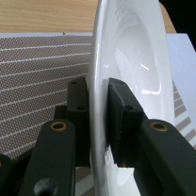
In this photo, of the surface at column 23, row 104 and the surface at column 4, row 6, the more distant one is the surface at column 4, row 6.
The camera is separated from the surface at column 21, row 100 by 7.1in.
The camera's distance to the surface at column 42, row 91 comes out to 7.9in.
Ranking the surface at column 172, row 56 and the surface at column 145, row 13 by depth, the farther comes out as the surface at column 172, row 56.
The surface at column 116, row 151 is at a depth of 3.3in.
